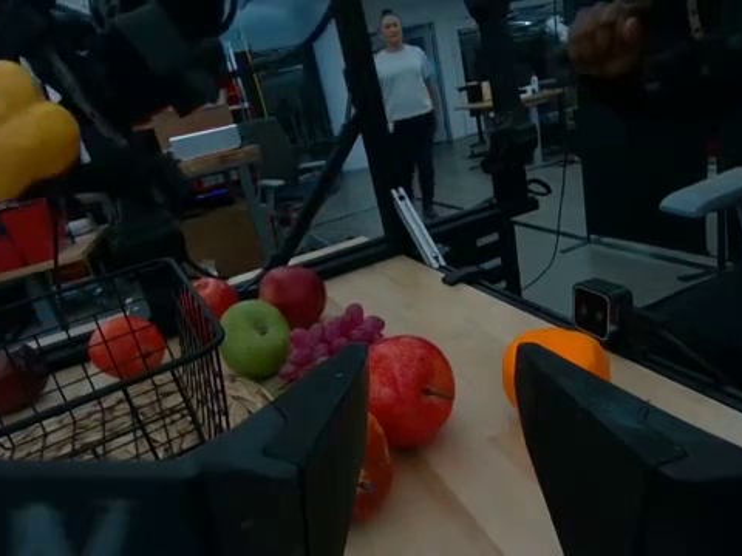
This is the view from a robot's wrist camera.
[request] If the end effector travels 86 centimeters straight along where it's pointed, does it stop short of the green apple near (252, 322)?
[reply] no
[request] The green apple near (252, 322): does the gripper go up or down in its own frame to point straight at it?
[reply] down
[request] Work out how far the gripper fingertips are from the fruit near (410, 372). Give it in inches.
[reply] ~10.1 inches
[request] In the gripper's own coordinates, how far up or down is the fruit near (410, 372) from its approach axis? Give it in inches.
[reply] 5.1 inches down
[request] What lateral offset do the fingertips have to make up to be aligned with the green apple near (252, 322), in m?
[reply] 0.168 meters left
